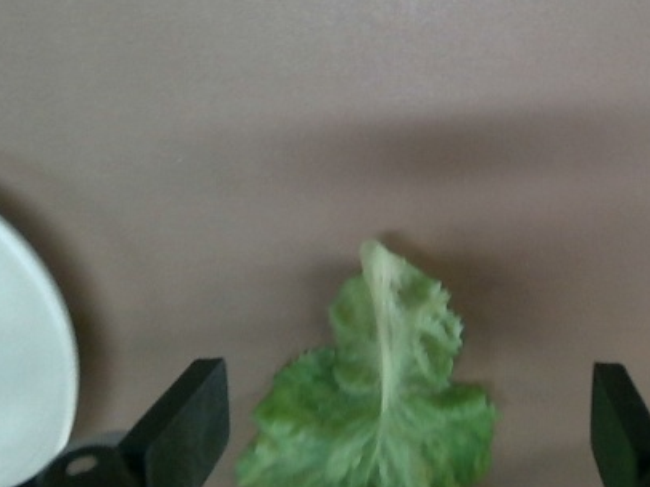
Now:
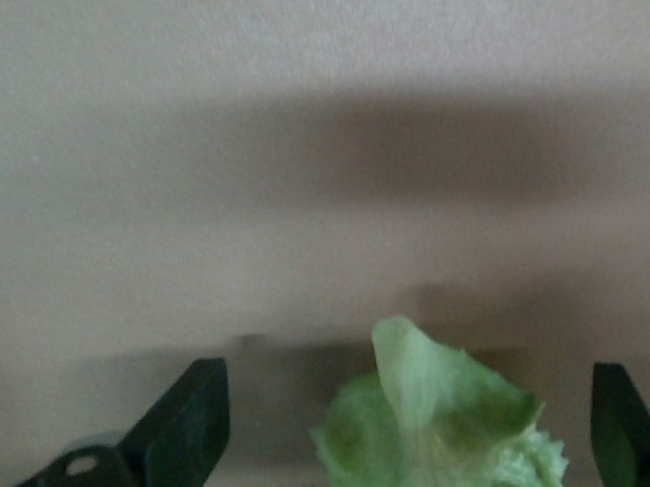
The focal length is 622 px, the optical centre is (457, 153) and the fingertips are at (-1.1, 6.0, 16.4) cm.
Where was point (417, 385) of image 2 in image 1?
[381, 277]
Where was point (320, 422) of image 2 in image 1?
[332, 302]
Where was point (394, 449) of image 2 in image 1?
[370, 313]
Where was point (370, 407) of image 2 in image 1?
[358, 291]
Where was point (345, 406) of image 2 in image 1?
[345, 292]
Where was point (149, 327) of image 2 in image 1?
[239, 251]
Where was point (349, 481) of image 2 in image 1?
[346, 333]
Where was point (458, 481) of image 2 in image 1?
[402, 327]
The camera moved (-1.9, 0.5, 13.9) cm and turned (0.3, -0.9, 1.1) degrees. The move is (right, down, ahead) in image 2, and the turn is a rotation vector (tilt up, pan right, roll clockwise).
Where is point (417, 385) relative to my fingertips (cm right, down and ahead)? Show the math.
Same point in image 1: (381, 277)
Lens distortion: small
With the camera's turn undone = (381, 277) rotated by (-0.3, 0.9, -1.1) degrees = (393, 282)
Shift in y = 282 - 385 = -103 px
Pixels from centre = 282 - 153 = 129 px
Depth = (focal length · move down - pixels from centre · move ahead) / shift = (622 · 0.5 - 129 · 13.9) / (-103) = (311 - 1793.1) / (-103) = -1482.1 / (-103) = 14.4 cm
Right of the camera = (x - centre x) · depth / focal length = (417 - 457) · 14.4 / 622 = -0.9 cm
Down from the camera = (y - centre y) · depth / focal length = (385 - 153) · 14.4 / 622 = 5.4 cm
From the fingertips = (right, down, depth) - fingertips = (-0.9, 5.4, 14.4) - (-1.1, 6.0, 16.4) = (0.2, -0.6, -2.0) cm
Between the fingers? yes
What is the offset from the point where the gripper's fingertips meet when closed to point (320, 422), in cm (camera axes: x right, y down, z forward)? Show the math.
Same point in image 1: (332, 302)
Lens distortion: small
With the camera's turn undone = (332, 302) rotated by (-0.3, 0.9, -1.1) degrees = (345, 307)
Shift in y = 307 - 422 = -115 px
Pixels from centre = 307 - 153 = 154 px
Depth = (focal length · move down - pixels from centre · move ahead) / shift = (622 · 0.5 - 154 · 13.9) / (-115) = (311 - 2140.6) / (-115) = -1829.6 / (-115) = 15.9 cm
Right of the camera = (x - centre x) · depth / focal length = (320 - 457) · 15.9 / 622 = -3.5 cm
Down from the camera = (y - centre y) · depth / focal length = (422 - 153) · 15.9 / 622 = 6.9 cm
From the fingertips = (right, down, depth) - fingertips = (-3.5, 6.9, 15.9) - (-1.1, 6.0, 16.4) = (-2.4, 0.9, -0.5) cm
Between the fingers? maybe
